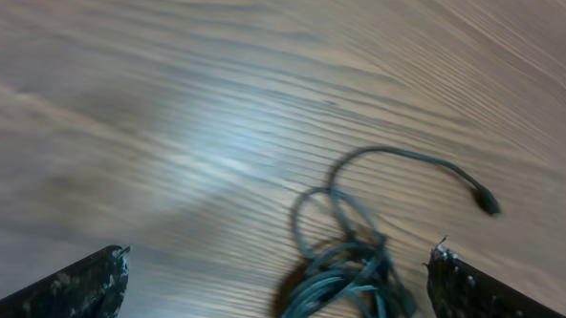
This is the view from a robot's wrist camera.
Input: What's the z-distance of the point at <355, 38> from the camera? Use a full sentence.
Output: Judging by eye, the point at <355, 38> is 0.264 m from the camera.
Input: What depth would a depth sensor at the camera report for the point at <73, 181>? Use a full sentence.
Output: The camera sees the point at <73, 181> at a depth of 0.190 m.
Input: Could you figure out which of the point at <59, 62> and the point at <345, 191> is farther away? Use a full sentence.
Output: From the camera's viewpoint, the farther of the point at <59, 62> and the point at <345, 191> is the point at <345, 191>.
Input: Find the distance between the point at <373, 73> and the camera. Use a full sentence.
Output: Measured from the camera, the point at <373, 73> is 0.271 m away.
Input: need distance the point at <355, 38> to the point at <373, 73>
Use a full sentence.
Output: A straight line from the point at <355, 38> to the point at <373, 73> would be 0.033 m long.
Input: The point at <187, 258> is how far from the camera? Use a full sentence.
Output: The depth of the point at <187, 258> is 0.216 m.
Input: What distance is the point at <274, 278> from the camera at? Use a full sentence.
Output: Relative to the camera, the point at <274, 278> sits at a depth of 0.239 m.
